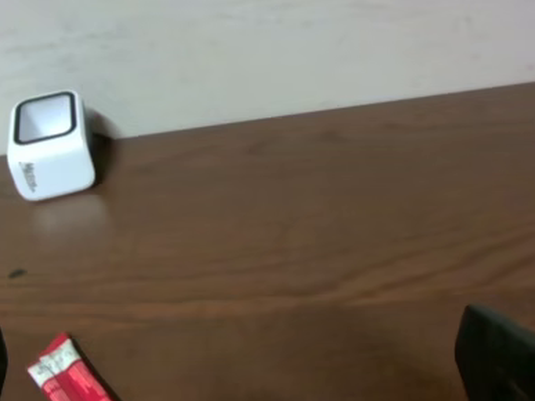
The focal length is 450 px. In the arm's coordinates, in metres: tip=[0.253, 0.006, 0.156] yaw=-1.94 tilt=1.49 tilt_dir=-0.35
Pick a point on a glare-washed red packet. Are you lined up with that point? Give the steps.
Glare-washed red packet: at (62, 367)
Going straight down, the gripper lands: below the picture
Error right in the picture ≈ -0.134 m
Error up in the picture ≈ 0.131 m
Picture right, in the arm's axes = (cos(yaw), sin(yaw)) = (cos(-1.94), sin(-1.94)) = (-0.361, -0.933)
Picture up, in the arm's axes = (-sin(yaw), cos(yaw)) = (0.933, -0.361)
Move = error right × picture right + error up × picture up = -0.134 × (-0.361, -0.933) + 0.131 × (0.933, -0.361) = (0.171, 0.078) m
Goal = tip + move = (0.253, 0.006) + (0.171, 0.078) = (0.424, 0.084) m
Distance to move = √(0.171² + 0.078²) = 0.188 m
Lined up (within 0.02 m)? 0.188 ≥ 0.02, so no
